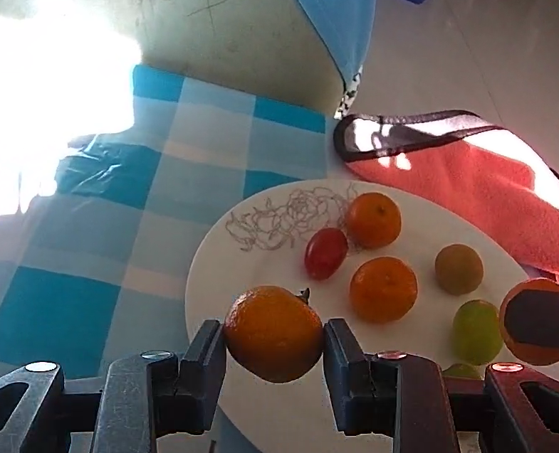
| the surface at 100,236 camera range | 27.4cm |
| the surface at 404,19 observed depth | 152.2cm |
| the surface at 387,237 depth value | 29.6cm |
| distance from the surface at 100,236 to the surface at 38,259 | 3.6cm |
| more distant: the surface at 518,327 or the surface at 396,349 | the surface at 396,349 |
